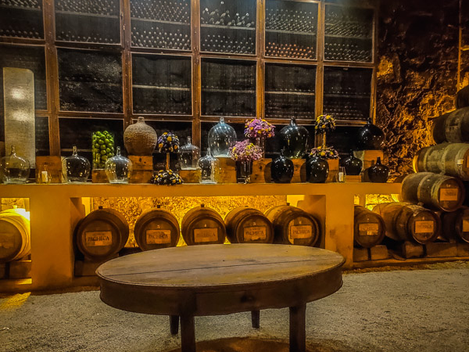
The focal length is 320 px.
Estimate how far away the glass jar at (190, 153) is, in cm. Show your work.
Endpoints: (188, 136), (188, 169)
Actual size ≈ 37.7 cm
Apparent size = 169 − 136 = 33 px
Distance = focal length × actual size ÷ apparent size = 320 × 37.7 ÷ 33 = 365.6 cm
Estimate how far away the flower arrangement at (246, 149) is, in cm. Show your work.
Endpoints: (230, 152), (262, 152)
Actual size ≈ 34.7 cm
Apparent size = 262 − 230 = 32 px
Distance = focal length × actual size ÷ apparent size = 320 × 34.7 ÷ 32 = 347.0 cm
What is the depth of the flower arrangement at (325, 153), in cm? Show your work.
Endpoints: (309, 152), (338, 154)
Actual size ≈ 33.9 cm
Apparent size = √((338 − 309)² + (154 − 152)²) = 29 px
Distance = focal length × actual size ÷ apparent size = 320 × 33.9 ÷ 29 = 374.1 cm
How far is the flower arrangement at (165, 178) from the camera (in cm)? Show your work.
Endpoints: (151, 180), (182, 180)
Actual size ≈ 31.6 cm
Apparent size = 182 − 151 = 31 px
Distance = focal length × actual size ÷ apparent size = 320 × 31.6 ÷ 31 = 326.2 cm
